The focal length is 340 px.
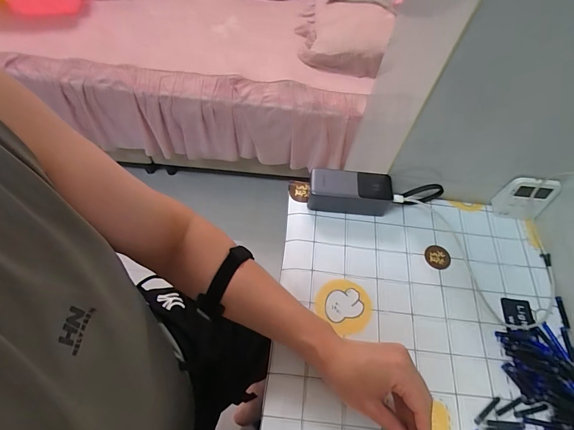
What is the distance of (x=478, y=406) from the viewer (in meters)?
0.436

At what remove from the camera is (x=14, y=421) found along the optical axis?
0.661ft

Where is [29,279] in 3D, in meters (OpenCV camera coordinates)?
(-0.164, 0.041, 0.218)

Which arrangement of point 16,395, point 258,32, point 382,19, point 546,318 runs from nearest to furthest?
point 16,395, point 546,318, point 382,19, point 258,32

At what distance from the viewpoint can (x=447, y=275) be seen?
0.526 m

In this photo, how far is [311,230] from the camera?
54.7cm

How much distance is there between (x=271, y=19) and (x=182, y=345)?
3.837 feet

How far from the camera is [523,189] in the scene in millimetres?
543

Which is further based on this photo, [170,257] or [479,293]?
[479,293]

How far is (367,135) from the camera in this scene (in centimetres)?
106.6

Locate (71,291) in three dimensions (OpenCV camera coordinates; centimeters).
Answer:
(-15.6, 5.5, 24.7)

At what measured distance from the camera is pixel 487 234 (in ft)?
1.854

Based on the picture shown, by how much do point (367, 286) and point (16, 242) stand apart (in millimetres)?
417

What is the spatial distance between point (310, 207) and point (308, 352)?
0.790 ft

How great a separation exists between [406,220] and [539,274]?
0.713ft

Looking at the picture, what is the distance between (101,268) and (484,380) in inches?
18.84

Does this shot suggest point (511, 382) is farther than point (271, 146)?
No

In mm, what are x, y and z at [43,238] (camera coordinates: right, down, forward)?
(-163, 16, 229)

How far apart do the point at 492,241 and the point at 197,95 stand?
85.9 cm

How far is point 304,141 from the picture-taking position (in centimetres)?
112.1

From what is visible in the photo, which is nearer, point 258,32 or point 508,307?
point 508,307

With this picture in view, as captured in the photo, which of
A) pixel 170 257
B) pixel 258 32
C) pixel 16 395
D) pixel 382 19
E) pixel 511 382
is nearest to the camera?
pixel 16 395

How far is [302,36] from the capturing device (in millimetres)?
1217
